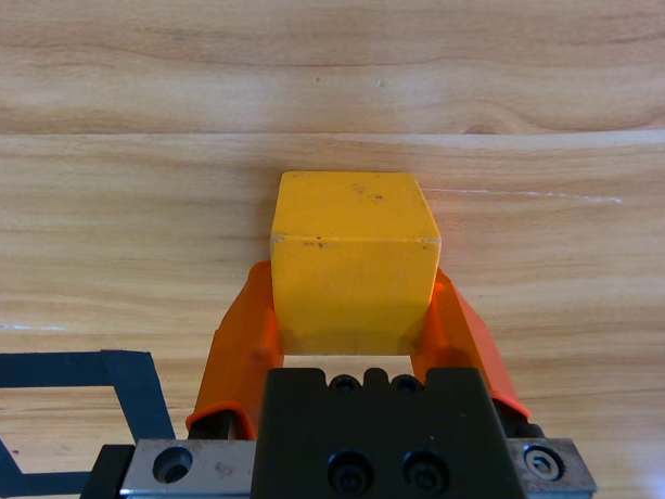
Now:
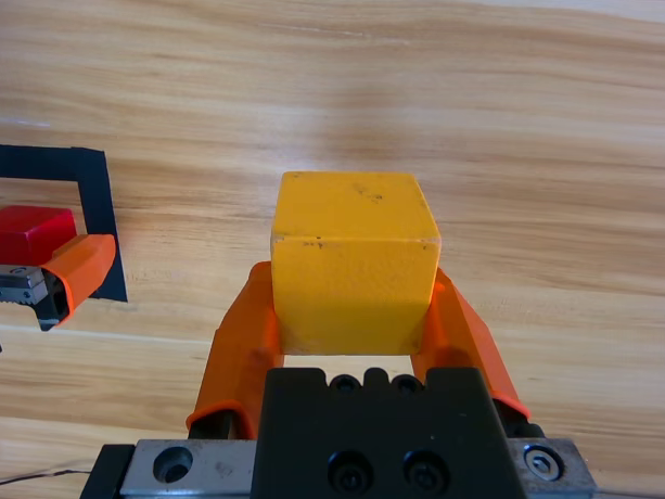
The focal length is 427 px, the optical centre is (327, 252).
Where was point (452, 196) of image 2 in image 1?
[637, 366]
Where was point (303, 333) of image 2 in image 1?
moved
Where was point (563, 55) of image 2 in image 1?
out of view
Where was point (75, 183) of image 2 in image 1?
[110, 388]
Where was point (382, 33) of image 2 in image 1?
[587, 190]
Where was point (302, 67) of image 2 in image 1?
[455, 240]
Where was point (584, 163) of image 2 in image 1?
out of view
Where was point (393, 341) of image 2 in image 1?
moved
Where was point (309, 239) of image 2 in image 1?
moved
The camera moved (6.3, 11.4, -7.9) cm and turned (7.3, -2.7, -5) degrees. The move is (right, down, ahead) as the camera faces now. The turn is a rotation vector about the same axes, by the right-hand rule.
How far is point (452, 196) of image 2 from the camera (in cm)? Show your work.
Match in image 1: (637, 366)
Lens distortion: small
Corrected for the turn = (637, 366) rotated by (-7.3, 2.7, 5) degrees = (671, 463)
Shift in y = 463 - 196 = 267 px
Pixels from centre = 463 - 252 = 211 px
Depth = (focal length · move down - pixels from centre · move ahead) / shift = (427 · 11.4 - 211 · (-7.9)) / 267 = (4867.8 - (-1666.9)) / 267 = 6534.7 / 267 = 24.5 cm
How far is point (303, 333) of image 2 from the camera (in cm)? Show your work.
Match in image 1: it moved, so can't triangulate
Estimated depth ≈ 12.2 cm
